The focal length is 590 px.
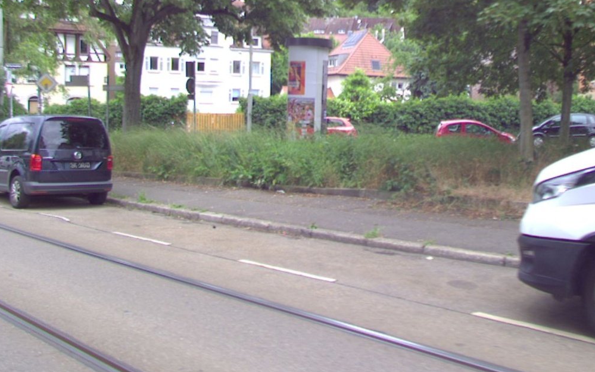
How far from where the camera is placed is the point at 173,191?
44.7 ft

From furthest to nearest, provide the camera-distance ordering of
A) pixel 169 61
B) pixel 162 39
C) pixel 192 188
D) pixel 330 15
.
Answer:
pixel 169 61
pixel 162 39
pixel 330 15
pixel 192 188

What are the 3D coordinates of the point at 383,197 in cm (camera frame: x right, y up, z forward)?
(155, -21, 1053)

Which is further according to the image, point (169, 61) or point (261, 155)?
point (169, 61)

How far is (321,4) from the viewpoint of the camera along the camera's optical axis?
17.1 m

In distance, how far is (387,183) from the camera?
10832 millimetres

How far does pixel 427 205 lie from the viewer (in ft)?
31.9

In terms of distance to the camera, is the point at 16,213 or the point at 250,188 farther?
the point at 250,188

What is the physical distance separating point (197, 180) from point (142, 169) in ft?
9.20

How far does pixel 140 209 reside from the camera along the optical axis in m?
12.1

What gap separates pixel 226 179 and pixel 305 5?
6.74 meters

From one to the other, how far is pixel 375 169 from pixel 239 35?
14.4 metres

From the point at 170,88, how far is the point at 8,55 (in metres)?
21.3

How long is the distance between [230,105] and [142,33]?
4595cm

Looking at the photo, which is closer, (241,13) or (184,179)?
(184,179)

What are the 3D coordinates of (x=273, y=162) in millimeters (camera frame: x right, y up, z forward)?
(-488, 499, 12811)

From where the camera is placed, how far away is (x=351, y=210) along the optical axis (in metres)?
10.00

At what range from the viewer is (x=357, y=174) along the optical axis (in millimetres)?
11190

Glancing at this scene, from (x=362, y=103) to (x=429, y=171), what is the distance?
23.0 m

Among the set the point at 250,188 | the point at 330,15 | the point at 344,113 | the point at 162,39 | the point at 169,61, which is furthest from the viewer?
the point at 169,61

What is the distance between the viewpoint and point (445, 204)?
9550mm

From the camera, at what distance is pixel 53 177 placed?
38.3 ft

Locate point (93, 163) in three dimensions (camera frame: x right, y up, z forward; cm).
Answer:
(-401, 44, 1210)
